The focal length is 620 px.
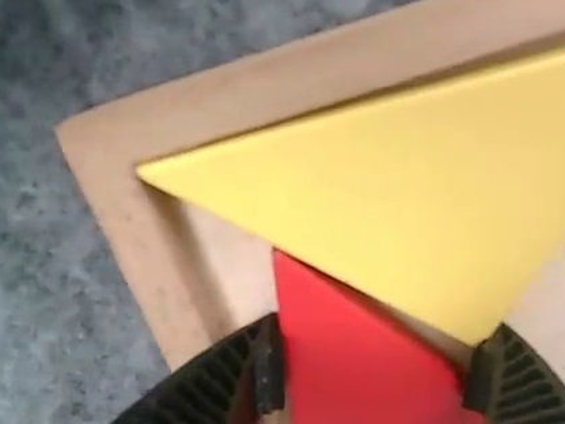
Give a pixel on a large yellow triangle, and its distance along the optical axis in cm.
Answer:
[432, 214], 10.7 cm

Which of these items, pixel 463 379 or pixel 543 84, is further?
pixel 463 379

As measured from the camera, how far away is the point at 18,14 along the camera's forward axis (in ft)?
0.33

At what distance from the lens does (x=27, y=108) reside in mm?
106

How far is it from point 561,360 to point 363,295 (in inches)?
1.75

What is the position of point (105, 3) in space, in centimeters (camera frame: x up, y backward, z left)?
(3.3, -10.0, 2.8)

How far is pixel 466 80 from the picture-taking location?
3.86 inches

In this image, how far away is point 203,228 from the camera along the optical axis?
4.51 inches

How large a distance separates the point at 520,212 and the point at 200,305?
0.197ft

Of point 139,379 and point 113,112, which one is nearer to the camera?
point 113,112

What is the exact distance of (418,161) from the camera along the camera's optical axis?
0.10 meters

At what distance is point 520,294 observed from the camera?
113 mm

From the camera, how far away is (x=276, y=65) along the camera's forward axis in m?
0.10

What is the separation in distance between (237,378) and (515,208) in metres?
0.06

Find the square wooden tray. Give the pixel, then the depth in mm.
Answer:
(113, 185), 104 mm

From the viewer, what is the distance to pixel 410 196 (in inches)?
4.18

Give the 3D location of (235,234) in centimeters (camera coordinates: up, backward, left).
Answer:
(-0.4, -11.5, 0.9)
